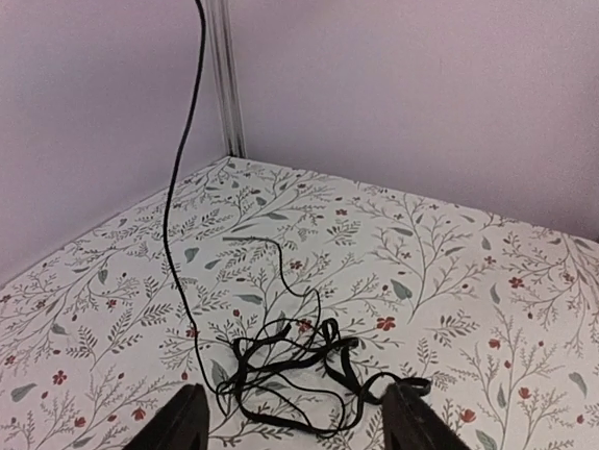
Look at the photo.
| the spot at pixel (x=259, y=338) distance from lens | 0.31 m |
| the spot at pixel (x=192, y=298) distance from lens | 0.36 m |
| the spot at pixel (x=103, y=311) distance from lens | 0.34 m |
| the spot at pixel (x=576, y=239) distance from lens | 0.39 m |
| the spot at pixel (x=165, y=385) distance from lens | 0.26 m |
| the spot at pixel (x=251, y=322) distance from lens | 0.33 m |
